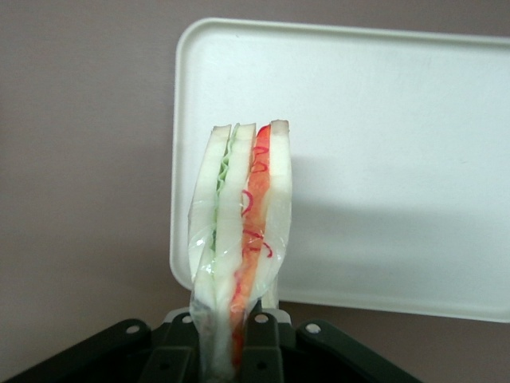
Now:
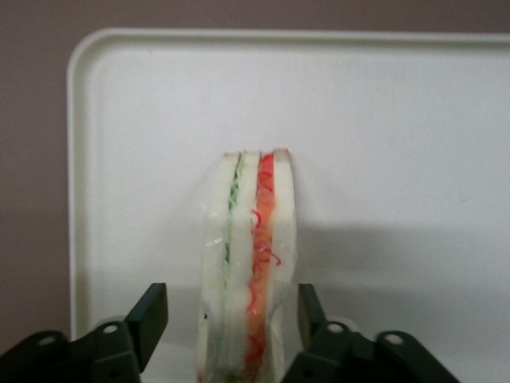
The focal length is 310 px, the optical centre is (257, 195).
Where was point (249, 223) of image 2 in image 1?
moved
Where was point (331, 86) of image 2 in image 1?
[373, 71]
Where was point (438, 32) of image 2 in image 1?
[459, 32]
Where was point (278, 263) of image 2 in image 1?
moved
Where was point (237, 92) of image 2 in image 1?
[303, 71]
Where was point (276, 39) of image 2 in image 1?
[335, 32]
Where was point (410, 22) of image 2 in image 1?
[439, 24]
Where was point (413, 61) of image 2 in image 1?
[437, 55]
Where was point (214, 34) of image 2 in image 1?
[289, 26]
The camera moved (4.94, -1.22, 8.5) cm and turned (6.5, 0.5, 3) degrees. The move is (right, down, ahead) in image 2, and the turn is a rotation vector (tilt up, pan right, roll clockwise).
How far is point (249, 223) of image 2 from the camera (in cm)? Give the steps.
Match in image 1: it moved, so can't triangulate
Depth by eye ≈ 15.7 cm
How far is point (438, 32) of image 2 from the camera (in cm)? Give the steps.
Match in image 1: (459, 32)
Lens distortion: small
Without the rotation = (459, 32) rotated by (-6.5, -0.5, -3) degrees = (437, 66)
Parallax in y = 66 - 32 = 34 px
Pixels from centre = 66 - 195 = -129 px
Depth = (focal length × move down - pixels from centre × move ahead) / parallax = (310 × (-1.22) - (-129) × 8.5) / 34 = (-378.2 - (-1096.5)) / 34 = 718.3 / 34 = 21.1 cm
